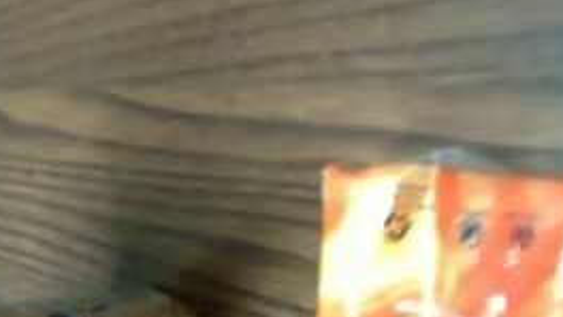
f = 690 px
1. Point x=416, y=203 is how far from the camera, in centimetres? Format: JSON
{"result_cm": 11.4}
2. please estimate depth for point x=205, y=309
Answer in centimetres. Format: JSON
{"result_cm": 17.5}
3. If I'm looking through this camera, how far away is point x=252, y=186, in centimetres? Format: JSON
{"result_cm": 16.8}
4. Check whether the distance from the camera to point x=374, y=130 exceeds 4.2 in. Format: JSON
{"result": true}
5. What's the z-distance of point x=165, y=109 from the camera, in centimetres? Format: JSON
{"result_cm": 18.9}
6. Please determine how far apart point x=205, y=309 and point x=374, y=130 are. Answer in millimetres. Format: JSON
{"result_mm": 65}
